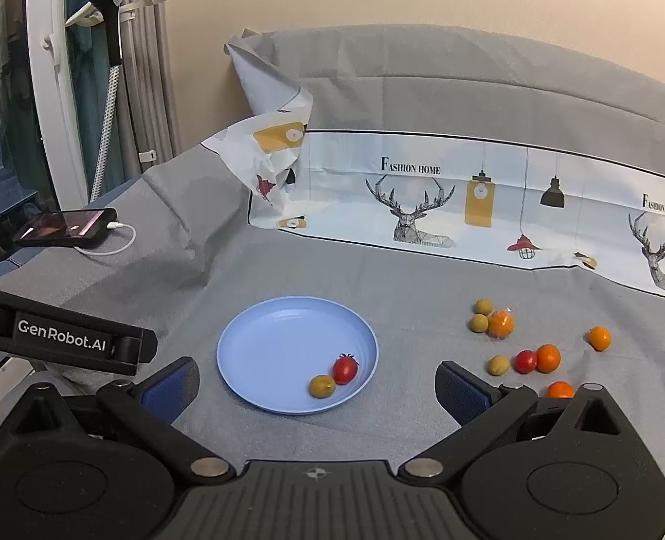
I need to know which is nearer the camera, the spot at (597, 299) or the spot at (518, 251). spot at (597, 299)
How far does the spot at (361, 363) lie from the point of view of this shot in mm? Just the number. 431
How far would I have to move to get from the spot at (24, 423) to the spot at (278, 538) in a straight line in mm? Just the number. 68
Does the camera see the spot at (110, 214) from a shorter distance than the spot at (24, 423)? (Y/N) N
